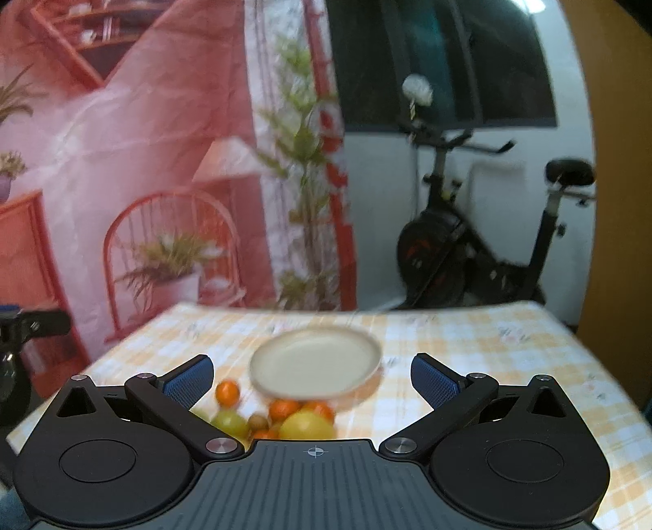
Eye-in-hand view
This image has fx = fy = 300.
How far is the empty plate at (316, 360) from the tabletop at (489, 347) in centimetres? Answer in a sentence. The real-world distance between the empty plate at (316, 360) and the tabletop at (489, 347) is approximately 28.3cm.
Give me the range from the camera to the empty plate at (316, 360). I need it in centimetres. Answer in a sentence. Along the camera's viewing axis, the empty plate at (316, 360) is 46.3cm out.
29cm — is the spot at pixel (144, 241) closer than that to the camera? Nope.
